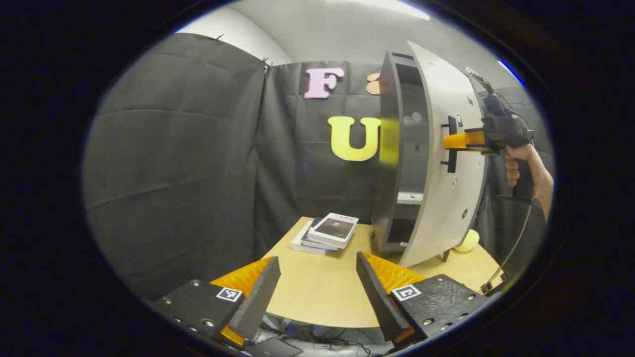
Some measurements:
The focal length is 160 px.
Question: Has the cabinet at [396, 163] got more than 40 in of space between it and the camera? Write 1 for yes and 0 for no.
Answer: 0

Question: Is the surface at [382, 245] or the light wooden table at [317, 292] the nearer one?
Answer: The light wooden table at [317, 292]

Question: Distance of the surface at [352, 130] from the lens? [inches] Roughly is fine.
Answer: 39 in

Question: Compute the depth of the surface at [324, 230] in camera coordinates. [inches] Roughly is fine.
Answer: 28 in

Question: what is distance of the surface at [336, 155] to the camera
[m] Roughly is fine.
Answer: 1.03 m

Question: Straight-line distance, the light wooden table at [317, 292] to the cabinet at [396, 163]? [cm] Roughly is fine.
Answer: 57 cm

